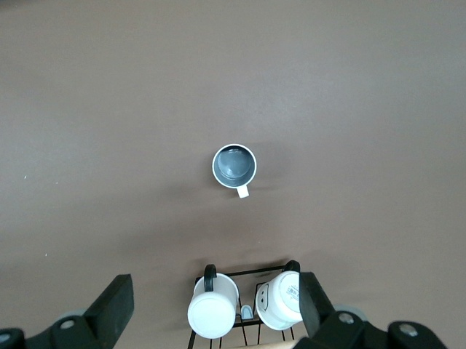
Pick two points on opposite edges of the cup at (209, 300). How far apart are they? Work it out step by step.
Actual span ~ 8.1 cm
Edge pixels: (193, 296), (235, 309)
Apparent span = sqrt((235 - 193)**2 + (309 - 296)**2) = 44 px
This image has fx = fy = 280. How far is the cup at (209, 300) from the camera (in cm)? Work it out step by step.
Distance from the camera = focal length * actual span / apparent span = 280 * 8.1 / 44 = 51.5 cm
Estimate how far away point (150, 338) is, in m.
0.685
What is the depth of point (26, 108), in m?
0.613
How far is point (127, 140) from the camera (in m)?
0.619
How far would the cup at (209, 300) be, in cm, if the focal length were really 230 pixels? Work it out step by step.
Distance from the camera = focal length * actual span / apparent span = 230 * 8.1 / 44 = 42.3 cm
